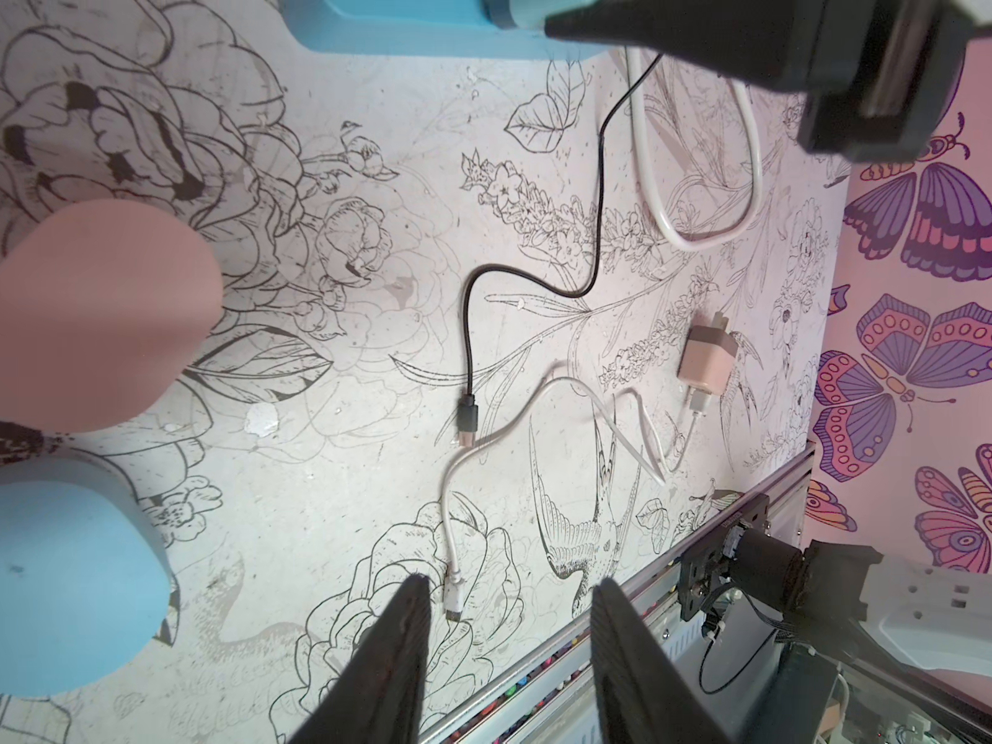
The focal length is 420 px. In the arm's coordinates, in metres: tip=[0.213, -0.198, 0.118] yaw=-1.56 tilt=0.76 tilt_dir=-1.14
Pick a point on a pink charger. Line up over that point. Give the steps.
Pink charger: pixel (89, 318)
Spot straight below the gripper: (345, 454)
Error right in the image: about -0.067 m
Error up in the image: about 0.059 m
Image right, in the arm's axes = (cos(yaw), sin(yaw)) = (cos(-1.56), sin(-1.56)) = (0.011, -1.000)
Image up, in the arm's axes = (-sin(yaw), cos(yaw)) = (1.000, 0.011)
Move = error right * image right + error up * image up = -0.067 * (0.011, -1.000) + 0.059 * (1.000, 0.011) = (0.058, 0.068) m
Goal = tip + move = (0.213, -0.198) + (0.058, 0.068) = (0.271, -0.130) m
Distance to move = sqrt(0.058^2 + 0.068^2) = 0.089 m
Lined up already (within 0.02 m)? 0.089 >= 0.02, so no
